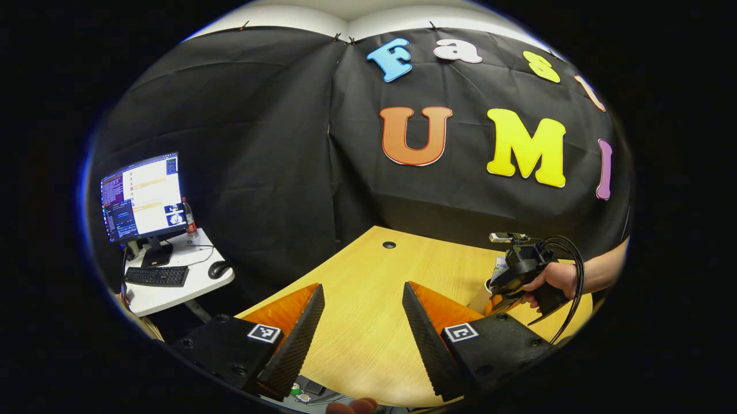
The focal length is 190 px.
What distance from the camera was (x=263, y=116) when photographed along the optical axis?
52.7cm

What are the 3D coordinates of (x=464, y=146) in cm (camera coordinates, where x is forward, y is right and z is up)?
(57.5, 35.8, 27.6)

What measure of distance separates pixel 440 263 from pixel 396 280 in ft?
0.57

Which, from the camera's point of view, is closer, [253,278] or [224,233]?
[224,233]

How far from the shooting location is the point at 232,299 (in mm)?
598

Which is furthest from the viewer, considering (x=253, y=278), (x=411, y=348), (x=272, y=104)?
(x=253, y=278)

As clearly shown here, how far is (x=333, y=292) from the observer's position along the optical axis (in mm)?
406

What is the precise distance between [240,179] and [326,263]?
18.26 inches

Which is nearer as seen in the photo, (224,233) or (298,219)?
(224,233)

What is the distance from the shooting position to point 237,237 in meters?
0.59

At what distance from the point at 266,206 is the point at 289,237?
192 mm

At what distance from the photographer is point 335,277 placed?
1.520 ft

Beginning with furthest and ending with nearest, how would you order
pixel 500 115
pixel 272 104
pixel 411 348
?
1. pixel 272 104
2. pixel 500 115
3. pixel 411 348

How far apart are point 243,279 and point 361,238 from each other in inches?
22.79

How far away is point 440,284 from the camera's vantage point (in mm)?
445

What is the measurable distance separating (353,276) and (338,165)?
0.57 meters

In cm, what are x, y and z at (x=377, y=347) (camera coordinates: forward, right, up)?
(26.3, 1.8, -29.6)

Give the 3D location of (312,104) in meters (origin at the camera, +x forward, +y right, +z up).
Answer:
(0.642, -0.240, 0.527)

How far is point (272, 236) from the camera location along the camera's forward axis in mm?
691

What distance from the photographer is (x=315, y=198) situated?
0.79 meters

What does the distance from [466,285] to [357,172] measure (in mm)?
650

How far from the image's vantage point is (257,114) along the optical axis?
50.7 cm
